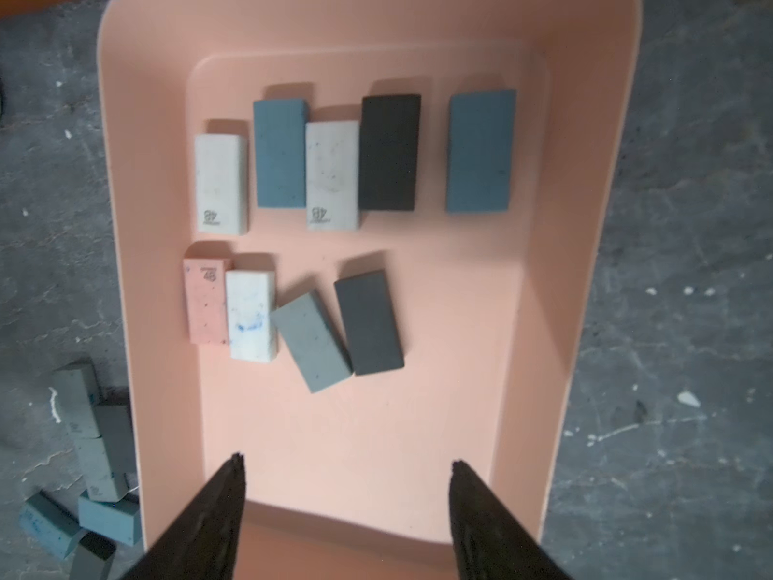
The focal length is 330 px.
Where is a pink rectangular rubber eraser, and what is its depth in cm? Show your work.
Pixel: (204, 272)
Edge pixels: (207, 258), (207, 343)
Span in pixels = 343 − 258 = 85 px
Real span ≈ 4.4 cm
Depth = focal length × real span ÷ span in pixels = 330 × 4.4 ÷ 85 = 17.1 cm
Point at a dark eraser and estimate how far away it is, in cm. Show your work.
Pixel: (388, 111)
Edge pixels: (359, 150), (417, 153)
Span in pixels = √((417 − 359)² + (153 − 150)²) = 58 px
Real span ≈ 2.5 cm
Depth = focal length × real span ÷ span in pixels = 330 × 2.5 ÷ 58 = 14.2 cm
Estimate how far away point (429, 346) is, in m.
0.164
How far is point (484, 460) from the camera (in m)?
0.169
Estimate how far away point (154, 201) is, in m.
0.155
